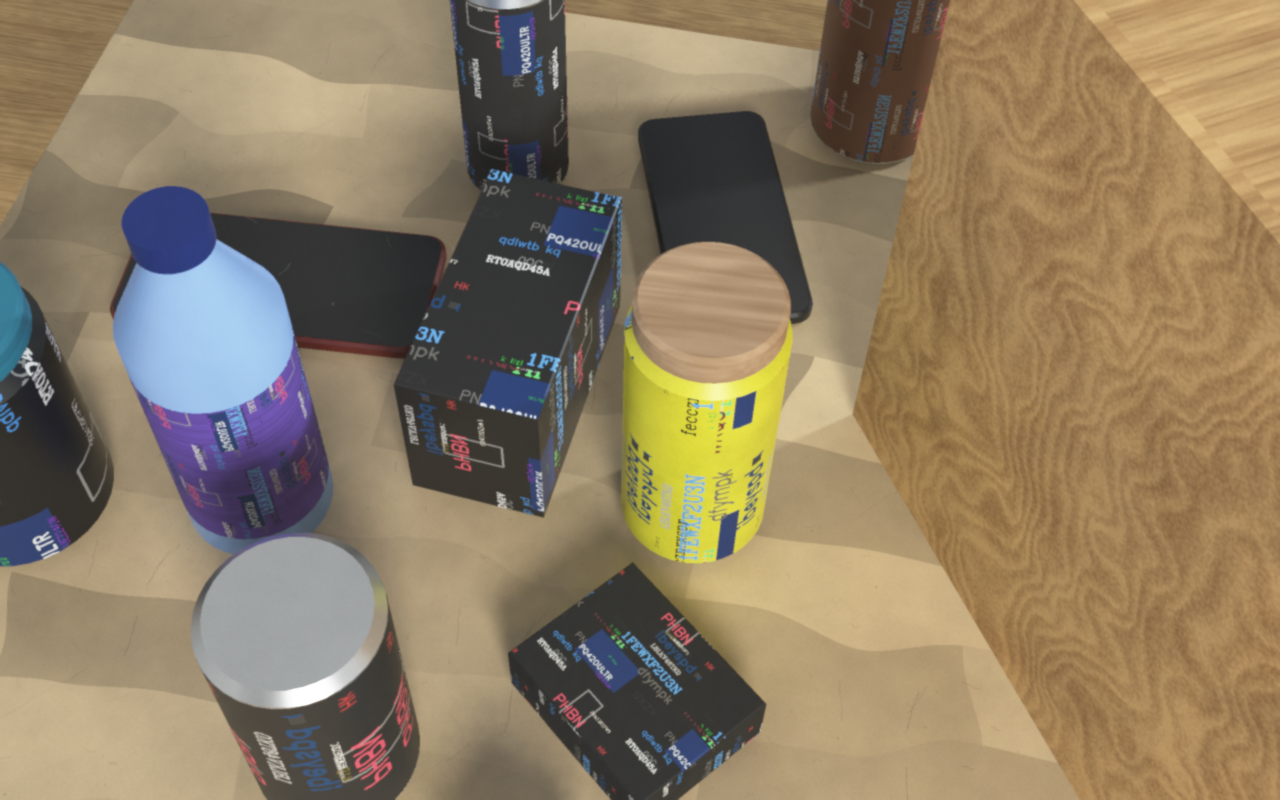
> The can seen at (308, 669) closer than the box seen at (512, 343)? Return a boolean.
True
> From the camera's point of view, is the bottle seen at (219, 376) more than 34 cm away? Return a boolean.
True
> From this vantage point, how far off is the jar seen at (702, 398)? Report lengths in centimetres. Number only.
56.1
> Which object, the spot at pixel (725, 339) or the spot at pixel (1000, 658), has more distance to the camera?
spot at pixel (1000, 658)
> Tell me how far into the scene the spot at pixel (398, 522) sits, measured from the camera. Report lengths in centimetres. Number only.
67.6
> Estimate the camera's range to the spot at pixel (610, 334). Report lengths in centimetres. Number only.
73.9
